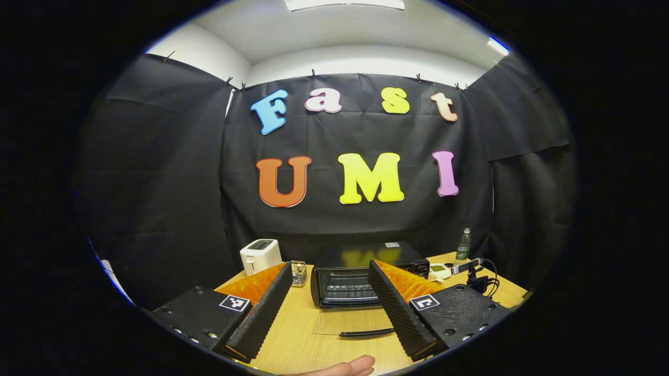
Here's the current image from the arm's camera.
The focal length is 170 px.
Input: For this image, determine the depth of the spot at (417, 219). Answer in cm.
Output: 76.6 centimeters
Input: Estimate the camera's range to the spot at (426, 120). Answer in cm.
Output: 81.5 centimeters
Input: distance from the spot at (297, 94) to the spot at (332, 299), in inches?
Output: 46.9 inches
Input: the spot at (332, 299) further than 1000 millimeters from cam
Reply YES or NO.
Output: NO
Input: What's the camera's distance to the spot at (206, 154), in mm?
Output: 689 millimeters
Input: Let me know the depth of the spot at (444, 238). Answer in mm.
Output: 749 millimeters
